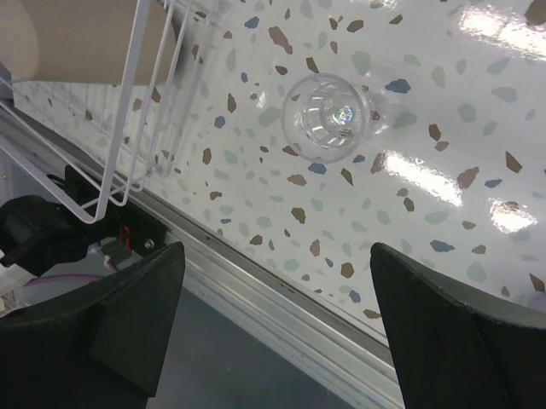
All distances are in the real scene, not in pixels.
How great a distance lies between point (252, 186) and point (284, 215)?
0.048 m

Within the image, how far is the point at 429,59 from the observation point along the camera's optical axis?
0.258 meters

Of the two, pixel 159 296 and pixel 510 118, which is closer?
pixel 159 296

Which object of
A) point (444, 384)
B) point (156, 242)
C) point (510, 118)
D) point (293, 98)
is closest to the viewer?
point (444, 384)

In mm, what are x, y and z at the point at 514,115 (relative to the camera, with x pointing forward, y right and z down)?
(246, 174, -70)

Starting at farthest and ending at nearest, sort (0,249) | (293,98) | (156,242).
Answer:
1. (156,242)
2. (0,249)
3. (293,98)

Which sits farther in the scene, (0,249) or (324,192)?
(0,249)

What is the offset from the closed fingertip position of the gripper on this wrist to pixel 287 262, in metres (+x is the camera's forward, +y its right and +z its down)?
(0.239, 0.010, 0.042)

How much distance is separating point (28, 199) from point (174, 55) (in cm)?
25.2

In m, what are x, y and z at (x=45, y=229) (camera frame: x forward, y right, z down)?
(0.376, -0.265, 0.023)

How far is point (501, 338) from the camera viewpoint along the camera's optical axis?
6.1 cm

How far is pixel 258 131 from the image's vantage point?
0.348 meters

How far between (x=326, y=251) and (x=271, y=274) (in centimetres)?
8.2

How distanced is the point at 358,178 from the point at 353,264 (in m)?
0.093

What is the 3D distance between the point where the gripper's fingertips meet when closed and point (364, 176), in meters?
0.189

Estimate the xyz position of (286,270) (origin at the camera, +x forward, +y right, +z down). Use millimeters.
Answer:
(393, 8, 71)

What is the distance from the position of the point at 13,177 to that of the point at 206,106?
478mm

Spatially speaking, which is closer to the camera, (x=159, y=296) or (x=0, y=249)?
(x=159, y=296)

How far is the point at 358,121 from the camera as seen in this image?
0.977 ft

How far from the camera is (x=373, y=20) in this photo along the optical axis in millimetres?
266

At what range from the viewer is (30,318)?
6.6 centimetres

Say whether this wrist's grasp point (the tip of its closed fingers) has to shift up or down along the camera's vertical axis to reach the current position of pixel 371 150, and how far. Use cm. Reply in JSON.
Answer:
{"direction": "up", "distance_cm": 7.1}

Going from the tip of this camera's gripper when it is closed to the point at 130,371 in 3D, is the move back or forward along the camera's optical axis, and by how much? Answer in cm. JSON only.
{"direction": "back", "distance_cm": 5.5}

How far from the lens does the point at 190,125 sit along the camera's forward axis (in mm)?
385

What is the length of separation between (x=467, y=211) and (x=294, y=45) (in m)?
0.210

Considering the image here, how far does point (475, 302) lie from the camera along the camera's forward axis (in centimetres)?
8.0

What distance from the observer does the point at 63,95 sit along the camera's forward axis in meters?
0.469
